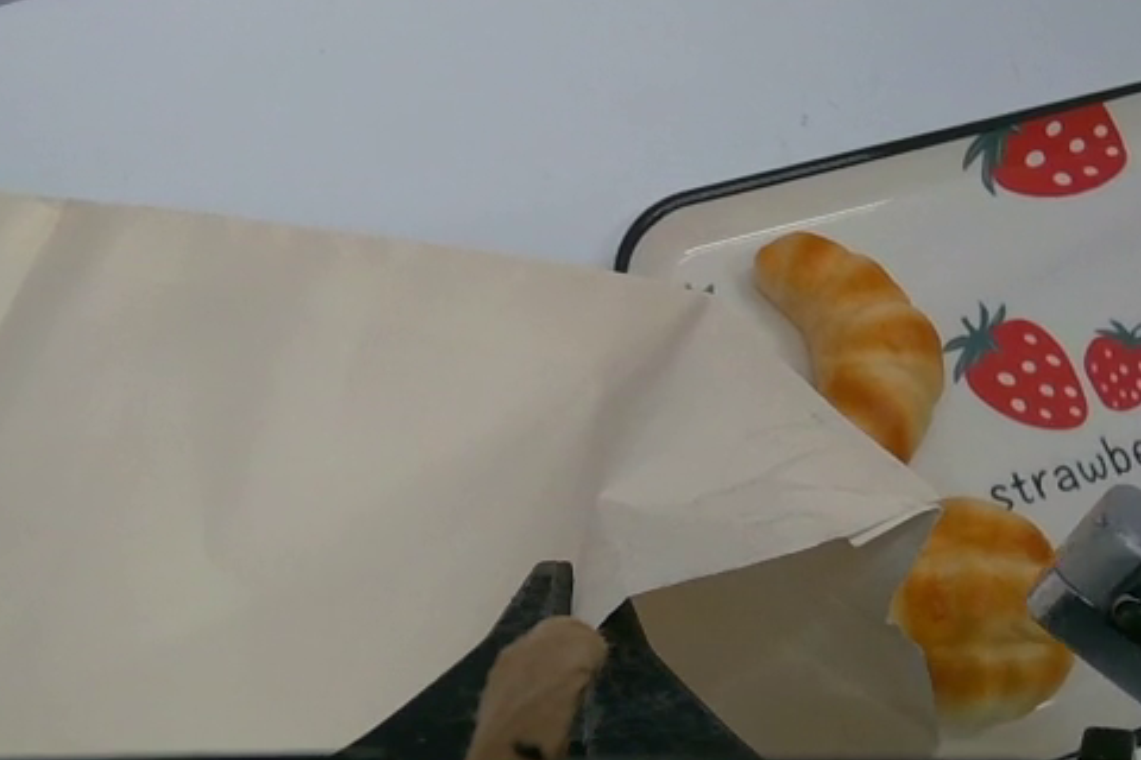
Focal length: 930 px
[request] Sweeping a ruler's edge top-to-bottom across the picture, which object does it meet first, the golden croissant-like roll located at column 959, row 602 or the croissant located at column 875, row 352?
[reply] the croissant
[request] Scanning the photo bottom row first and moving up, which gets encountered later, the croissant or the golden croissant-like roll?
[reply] the croissant
